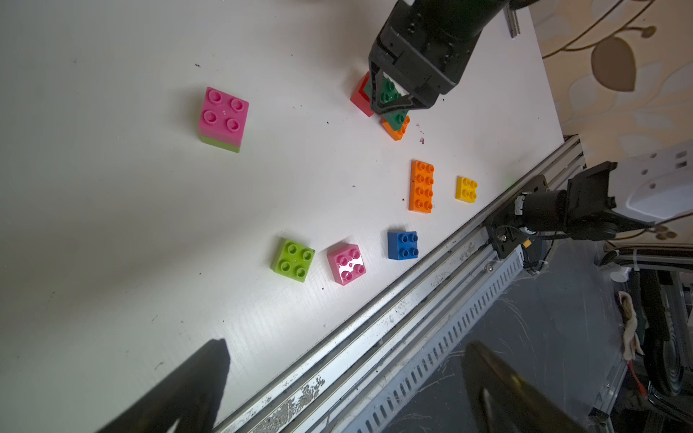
For the TCP to aim directly at the pink brick at (225,109), the required in-plane correction is 4 in left and 3 in up.
Horizontally, the small orange brick at (422,170) is offset from the gripper to the right.
The distance from the camera to the pink brick at (225,109) comes out to 8 in.
The axial distance from the jaws to the small orange brick at (422,170) is 10 in.
